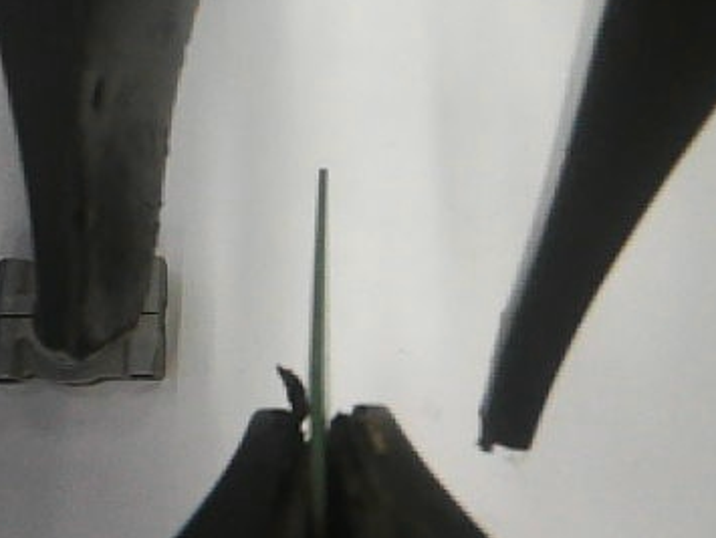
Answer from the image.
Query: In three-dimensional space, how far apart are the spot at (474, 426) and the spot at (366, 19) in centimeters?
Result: 14.8 cm.
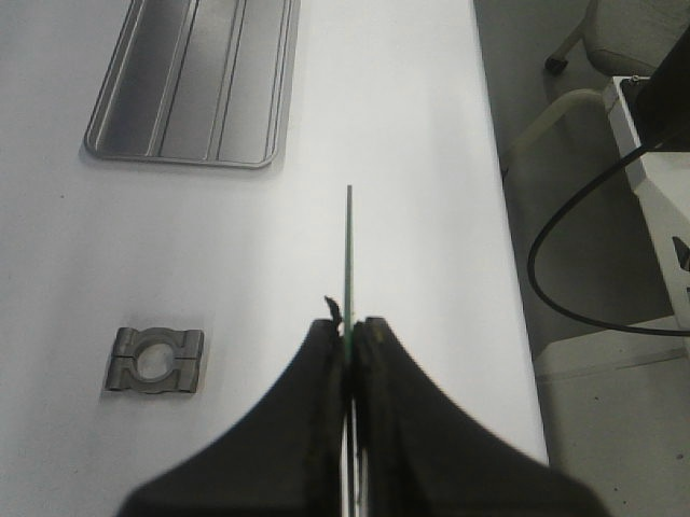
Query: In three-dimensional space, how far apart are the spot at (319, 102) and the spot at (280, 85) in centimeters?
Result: 3.7 cm.
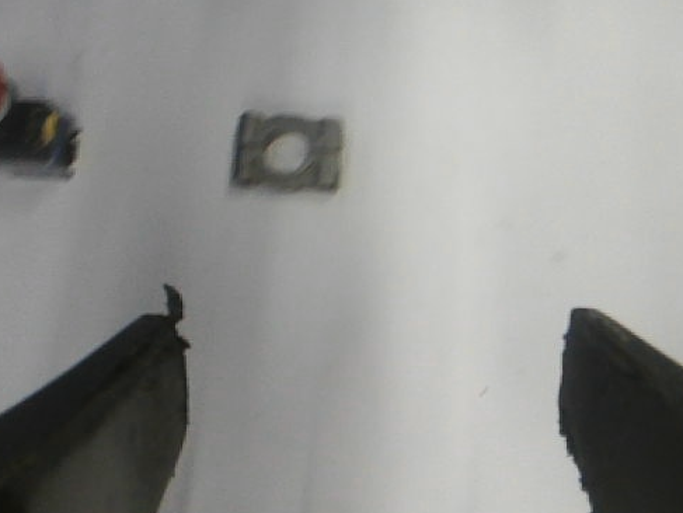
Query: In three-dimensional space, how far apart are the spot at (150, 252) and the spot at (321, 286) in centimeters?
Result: 8.7 cm.
